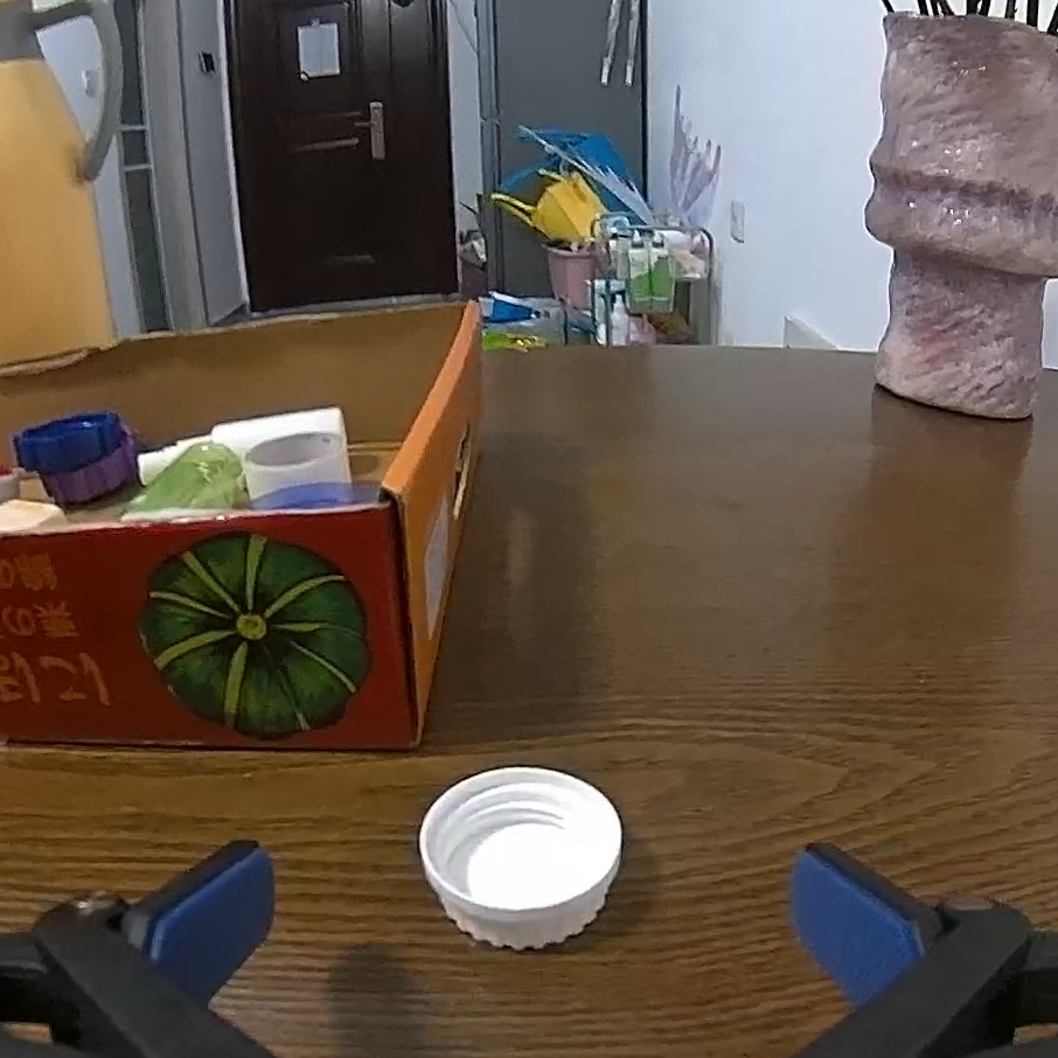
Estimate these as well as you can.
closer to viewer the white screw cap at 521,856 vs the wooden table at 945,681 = the white screw cap
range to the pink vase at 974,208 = 15.1 inches
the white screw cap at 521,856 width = 1.6 inches
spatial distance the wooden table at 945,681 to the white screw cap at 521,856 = 5.8 inches
